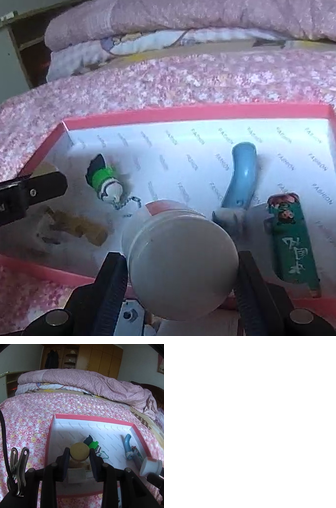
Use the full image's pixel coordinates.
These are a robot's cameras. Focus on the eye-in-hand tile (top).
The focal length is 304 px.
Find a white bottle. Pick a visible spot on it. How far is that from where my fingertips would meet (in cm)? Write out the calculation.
Where the fingertips would meet: pixel (184, 265), depth ≈ 12.9 cm
White bottle: pixel (184, 269), depth ≈ 10.5 cm
Forward = object depth − fingertip depth = 10.5 − 12.9 = -2.4 cm
Right of the fingertips ≈ 0.0 cm
Down from the fingertips ≈ -0.5 cm
Distance = √(forward² + right² + down²) = √((-2.4)² + 0.0² + (-0.5)²) = 2.5 cm
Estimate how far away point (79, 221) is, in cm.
23.2
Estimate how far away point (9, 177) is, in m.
0.328
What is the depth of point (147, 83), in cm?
43.8
